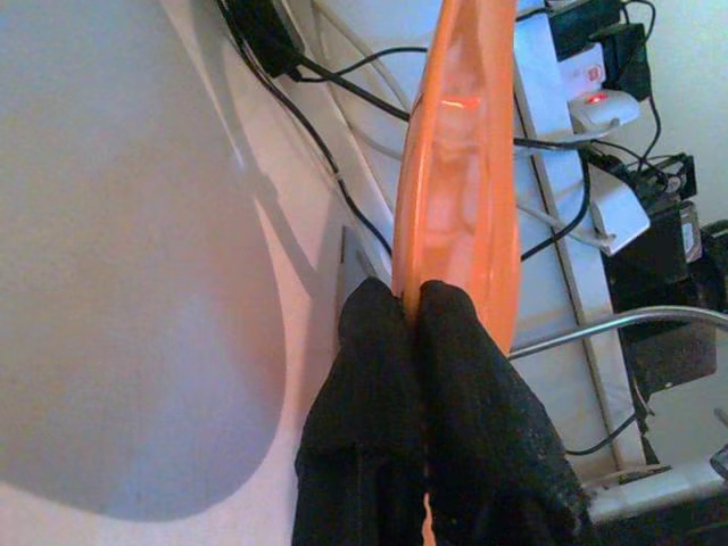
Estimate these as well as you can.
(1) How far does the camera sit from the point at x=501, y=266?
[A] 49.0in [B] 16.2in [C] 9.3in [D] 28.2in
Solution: C
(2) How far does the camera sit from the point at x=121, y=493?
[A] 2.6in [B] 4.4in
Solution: B
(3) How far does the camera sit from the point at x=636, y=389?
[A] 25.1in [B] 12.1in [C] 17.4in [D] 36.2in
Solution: A
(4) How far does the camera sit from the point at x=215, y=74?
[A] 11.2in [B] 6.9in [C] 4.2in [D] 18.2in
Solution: A
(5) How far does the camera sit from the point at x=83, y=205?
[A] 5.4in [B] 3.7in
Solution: A
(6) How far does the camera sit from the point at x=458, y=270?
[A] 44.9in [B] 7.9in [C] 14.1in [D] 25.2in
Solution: B
